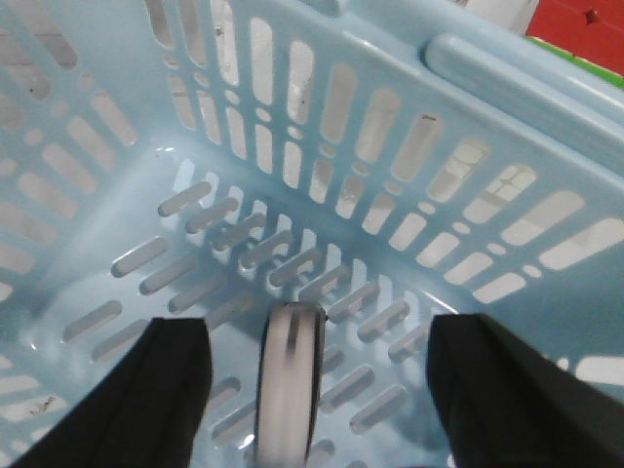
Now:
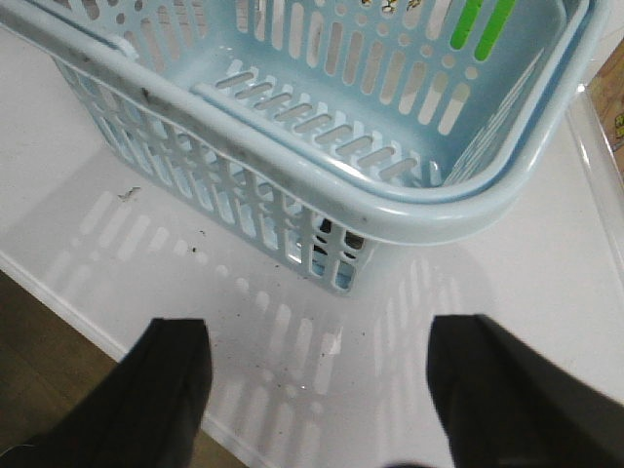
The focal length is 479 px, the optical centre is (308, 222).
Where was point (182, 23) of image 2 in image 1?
[93, 148]
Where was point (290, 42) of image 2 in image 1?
[257, 153]
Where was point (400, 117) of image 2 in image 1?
[418, 266]
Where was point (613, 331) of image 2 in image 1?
out of view
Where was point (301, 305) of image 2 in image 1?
out of view
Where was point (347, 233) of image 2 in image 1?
out of view
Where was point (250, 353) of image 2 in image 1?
out of view
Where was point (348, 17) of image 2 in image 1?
[340, 162]
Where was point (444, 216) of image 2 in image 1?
out of view
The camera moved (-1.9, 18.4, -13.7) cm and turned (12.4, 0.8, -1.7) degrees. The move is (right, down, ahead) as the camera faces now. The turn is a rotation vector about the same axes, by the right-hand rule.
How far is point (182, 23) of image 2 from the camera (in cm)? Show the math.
Same point in image 1: (93, 148)
Lens distortion: small
With the camera's turn undone = (93, 148) rotated by (-12.4, -0.8, 1.7) degrees = (88, 246)
Shift in y = 246 - 23 = 223 px
Pixels from centre = 246 - 222 = 24 px
Depth = (focal length * move down - pixels from centre * move ahead) / shift = (479 * 18.4 - 24 * (-13.7)) / 223 = (8813.6 - (-328.8)) / 223 = 9142.4 / 223 = 41.0 cm
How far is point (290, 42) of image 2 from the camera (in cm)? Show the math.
Same point in image 1: (257, 153)
Lens distortion: small
With the camera's turn undone = (257, 153) rotated by (-12.4, -0.8, 1.7) degrees = (251, 256)
Shift in y = 256 - 42 = 214 px
Pixels from centre = 256 - 222 = 34 px
Depth = (focal length * move down - pixels from centre * move ahead) / shift = (479 * 18.4 - 34 * (-13.7)) / 214 = (8813.6 - (-465.8)) / 214 = 9279.4 / 214 = 43.4 cm
